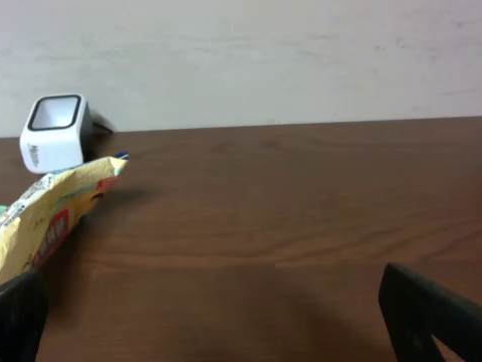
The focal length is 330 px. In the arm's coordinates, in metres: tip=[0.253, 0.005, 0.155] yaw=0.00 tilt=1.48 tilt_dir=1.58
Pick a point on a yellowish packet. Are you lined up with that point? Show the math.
Yellowish packet: pixel (20, 236)
Spot straight below the gripper: below the picture
Gap right in the picture ≈ -0.153 m
Gap up in the picture ≈ 0.133 m
Picture right, in the arm's axes = (cos(yaw), sin(yaw)) = (cos(0.00), sin(0.00)) = (1.000, 0.000)
Picture up, in the arm's axes = (-sin(yaw), cos(yaw)) = (0.000, 1.000)
Move = gap right × picture right + gap up × picture up = -0.153 × (1.000, 0.000) + 0.133 × (0.000, 1.000) = (-0.153, 0.133) m
New position = tip + move = (0.253, 0.005) + (-0.153, 0.133) = (0.100, 0.138) m
Length of the move = √((-0.153)² + 0.133²) = 0.203 m
Lined up (within 0.02 m)? 0.203 ≥ 0.02, so no
